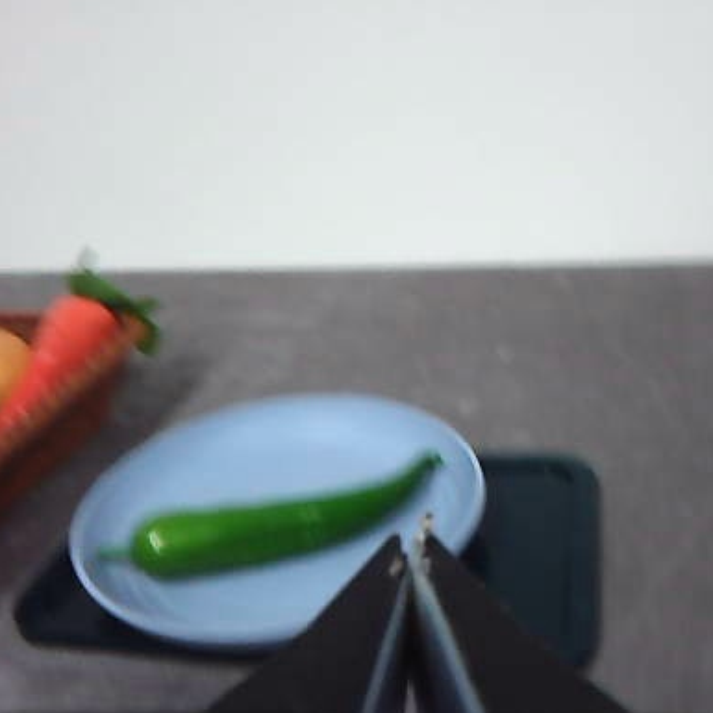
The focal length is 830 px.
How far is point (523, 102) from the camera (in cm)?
68.5
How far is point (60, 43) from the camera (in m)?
0.723
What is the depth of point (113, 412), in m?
0.570
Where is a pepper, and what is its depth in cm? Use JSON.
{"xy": [176, 545], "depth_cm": 38.3}
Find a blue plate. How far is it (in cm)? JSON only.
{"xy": [291, 445], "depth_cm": 49.3}
